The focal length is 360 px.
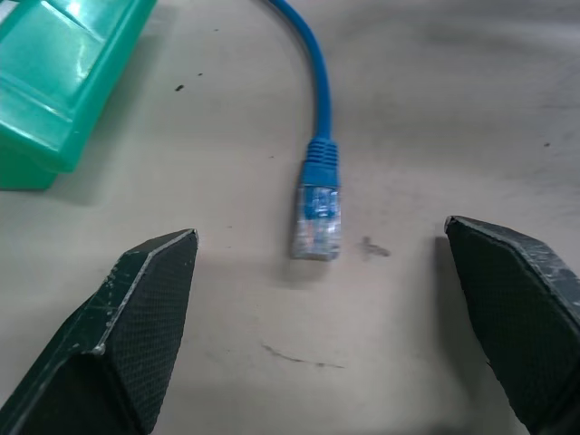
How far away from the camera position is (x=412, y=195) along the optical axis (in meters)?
0.11

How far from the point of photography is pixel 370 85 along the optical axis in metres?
0.13

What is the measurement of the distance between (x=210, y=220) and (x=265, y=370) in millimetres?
47

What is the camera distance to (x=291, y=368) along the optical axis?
3.57 inches

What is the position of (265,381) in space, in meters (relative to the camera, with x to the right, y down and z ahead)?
(-0.006, 0.041, 0.089)

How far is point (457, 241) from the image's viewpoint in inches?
3.45

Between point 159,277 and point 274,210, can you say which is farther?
point 274,210

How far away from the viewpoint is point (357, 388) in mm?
87

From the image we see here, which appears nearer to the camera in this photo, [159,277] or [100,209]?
[159,277]

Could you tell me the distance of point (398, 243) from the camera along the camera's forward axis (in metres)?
0.10

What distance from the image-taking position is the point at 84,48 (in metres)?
0.11

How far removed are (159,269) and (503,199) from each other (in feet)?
0.33

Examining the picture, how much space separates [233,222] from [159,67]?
0.08 metres

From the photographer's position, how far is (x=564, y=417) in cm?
6.2

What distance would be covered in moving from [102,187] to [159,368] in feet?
0.23

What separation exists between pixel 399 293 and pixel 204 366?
0.181ft

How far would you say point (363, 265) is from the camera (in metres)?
0.10

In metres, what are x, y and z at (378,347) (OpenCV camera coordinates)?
(0.023, 0.033, 0.092)

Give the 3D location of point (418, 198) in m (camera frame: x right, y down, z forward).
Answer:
(0.040, -0.006, 0.110)

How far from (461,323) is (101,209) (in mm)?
111

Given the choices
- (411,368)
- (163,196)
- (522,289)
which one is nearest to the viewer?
(522,289)

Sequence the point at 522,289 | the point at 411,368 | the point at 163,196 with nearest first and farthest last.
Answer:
the point at 522,289
the point at 411,368
the point at 163,196

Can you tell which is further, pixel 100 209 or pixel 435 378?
pixel 100 209
